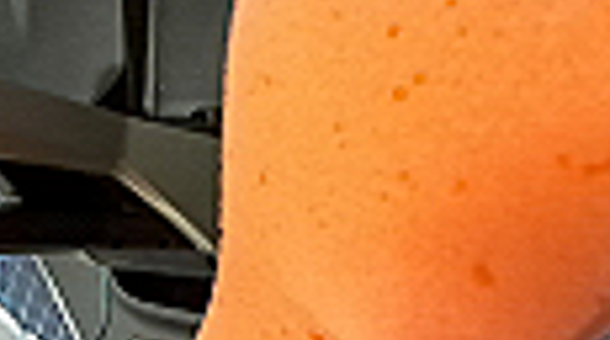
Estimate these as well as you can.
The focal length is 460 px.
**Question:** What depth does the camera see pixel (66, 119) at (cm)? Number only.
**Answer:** 22.7

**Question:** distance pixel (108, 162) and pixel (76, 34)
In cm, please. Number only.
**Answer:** 30.2

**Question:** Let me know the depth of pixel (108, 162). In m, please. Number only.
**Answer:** 0.250

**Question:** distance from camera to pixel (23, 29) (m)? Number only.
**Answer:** 0.522

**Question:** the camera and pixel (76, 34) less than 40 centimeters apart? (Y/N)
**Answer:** N

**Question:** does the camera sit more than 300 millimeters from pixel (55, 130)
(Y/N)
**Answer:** N

